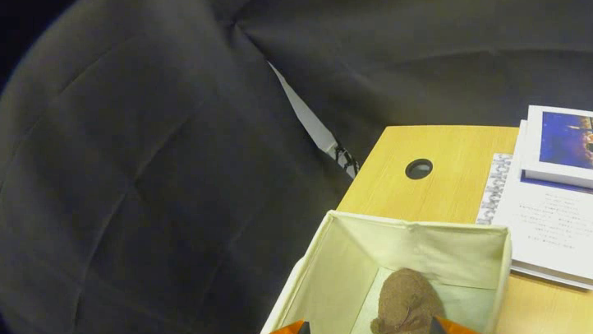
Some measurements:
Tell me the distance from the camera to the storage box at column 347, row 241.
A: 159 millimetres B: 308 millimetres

B

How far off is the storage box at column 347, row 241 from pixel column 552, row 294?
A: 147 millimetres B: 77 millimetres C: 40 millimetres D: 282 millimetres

D

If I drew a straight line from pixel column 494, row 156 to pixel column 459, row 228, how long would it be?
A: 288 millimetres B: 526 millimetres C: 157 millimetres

A

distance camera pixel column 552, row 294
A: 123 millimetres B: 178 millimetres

B

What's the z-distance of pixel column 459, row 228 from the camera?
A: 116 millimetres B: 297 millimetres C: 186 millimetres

C

